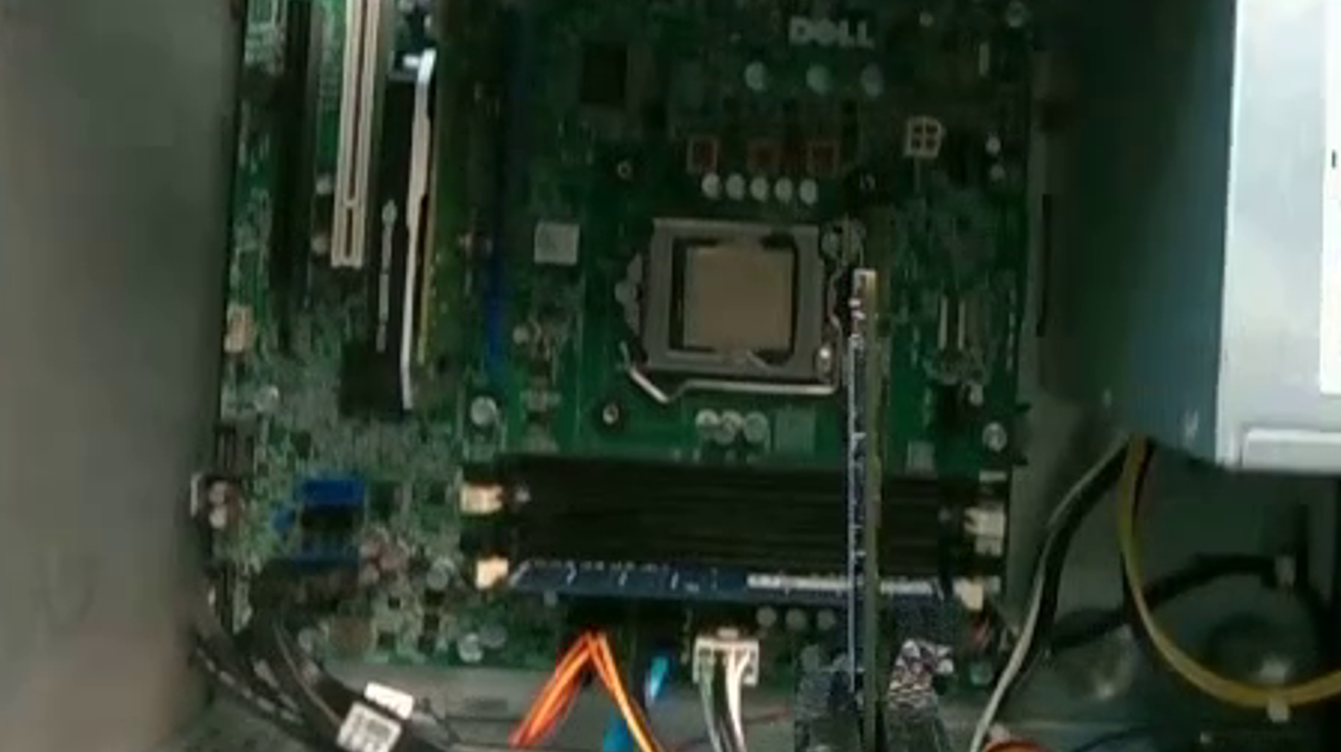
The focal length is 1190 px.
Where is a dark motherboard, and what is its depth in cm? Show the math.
Location: (571, 174)
Opposite edges: (232, 255), (1020, 326)
Size in pixels = √((1020 − 232)² + (326 − 255)²) = 791 px
Actual size ≈ 24.3 cm
Distance from the camera = focal length × actual size ÷ size in pixels = 1190 × 24.3 ÷ 791 = 36.6 cm
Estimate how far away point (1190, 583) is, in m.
0.376
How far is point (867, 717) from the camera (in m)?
0.149
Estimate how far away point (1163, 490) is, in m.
0.378
